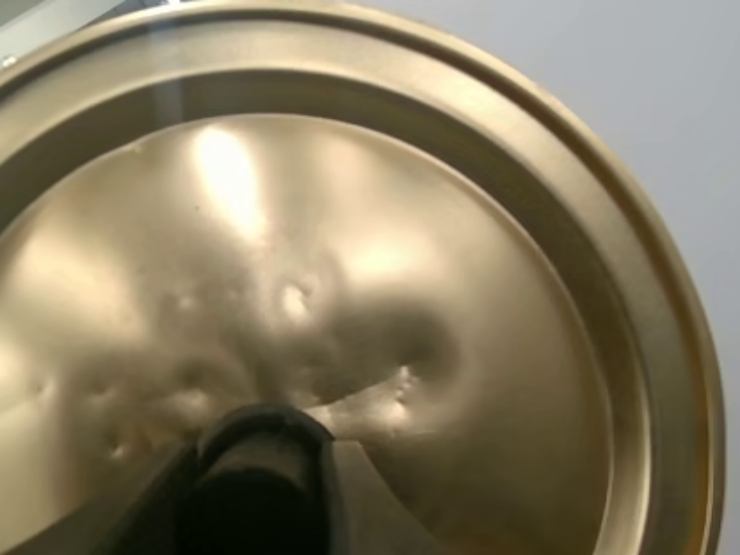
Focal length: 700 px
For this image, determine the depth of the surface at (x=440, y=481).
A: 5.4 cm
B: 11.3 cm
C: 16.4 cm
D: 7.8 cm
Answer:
C
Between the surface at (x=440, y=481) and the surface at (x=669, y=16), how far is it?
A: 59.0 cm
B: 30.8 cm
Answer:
B
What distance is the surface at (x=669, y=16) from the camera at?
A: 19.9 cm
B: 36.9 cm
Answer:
B
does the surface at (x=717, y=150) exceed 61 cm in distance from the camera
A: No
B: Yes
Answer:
A
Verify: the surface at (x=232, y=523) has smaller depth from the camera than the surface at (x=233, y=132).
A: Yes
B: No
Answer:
A
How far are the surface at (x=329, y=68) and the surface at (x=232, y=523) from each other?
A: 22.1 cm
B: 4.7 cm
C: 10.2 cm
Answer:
C
